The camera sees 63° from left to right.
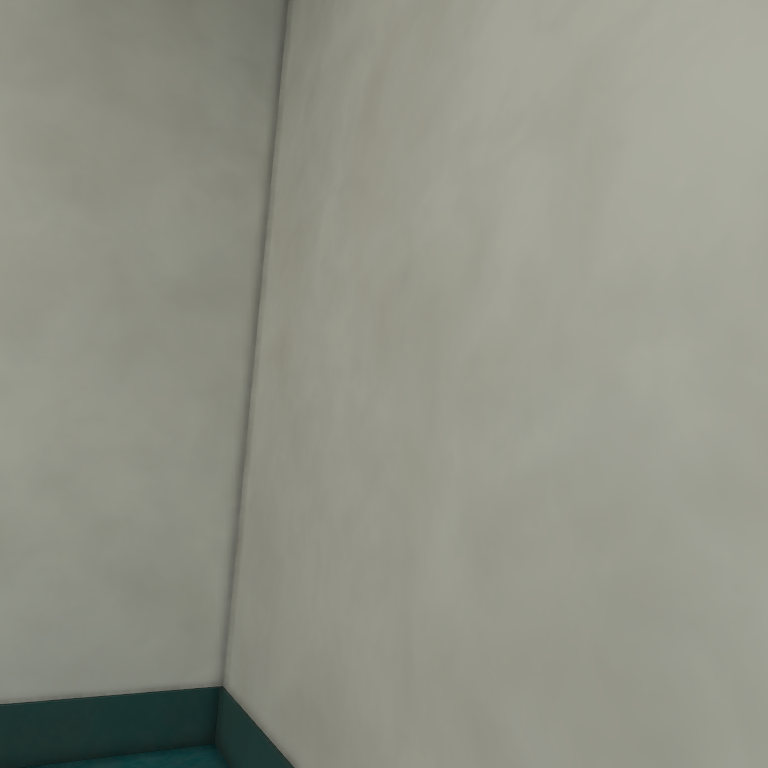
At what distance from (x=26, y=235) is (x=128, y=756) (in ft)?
4.40

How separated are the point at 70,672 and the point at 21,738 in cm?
16.0

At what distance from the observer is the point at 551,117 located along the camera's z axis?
0.78m

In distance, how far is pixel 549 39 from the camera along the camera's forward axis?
2.629 ft

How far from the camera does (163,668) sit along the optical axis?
64.21 inches

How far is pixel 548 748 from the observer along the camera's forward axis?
0.64 metres

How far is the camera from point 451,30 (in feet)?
3.42

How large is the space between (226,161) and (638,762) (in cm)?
184.2

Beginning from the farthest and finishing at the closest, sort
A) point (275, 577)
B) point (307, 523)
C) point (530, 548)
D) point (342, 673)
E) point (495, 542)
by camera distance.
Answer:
point (275, 577) → point (307, 523) → point (342, 673) → point (495, 542) → point (530, 548)

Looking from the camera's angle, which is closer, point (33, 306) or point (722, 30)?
point (722, 30)

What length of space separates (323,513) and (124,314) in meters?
0.88

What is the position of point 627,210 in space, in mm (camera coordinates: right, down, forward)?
(251, -179, 646)

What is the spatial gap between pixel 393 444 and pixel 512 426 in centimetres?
30.2

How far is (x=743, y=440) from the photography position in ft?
1.65

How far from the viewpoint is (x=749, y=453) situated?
0.50 metres

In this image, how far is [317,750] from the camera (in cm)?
112.1

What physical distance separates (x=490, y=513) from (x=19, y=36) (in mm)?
1813

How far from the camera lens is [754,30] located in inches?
21.44

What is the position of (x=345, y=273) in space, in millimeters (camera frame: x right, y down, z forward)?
(-81, -232, 1313)

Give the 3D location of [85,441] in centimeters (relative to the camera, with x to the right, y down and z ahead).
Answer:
(-77.4, 14.9, 162.2)

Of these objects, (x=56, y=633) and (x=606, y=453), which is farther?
(x=56, y=633)

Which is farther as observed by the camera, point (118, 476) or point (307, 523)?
point (118, 476)

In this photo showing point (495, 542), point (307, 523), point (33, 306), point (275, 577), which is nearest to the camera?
point (495, 542)
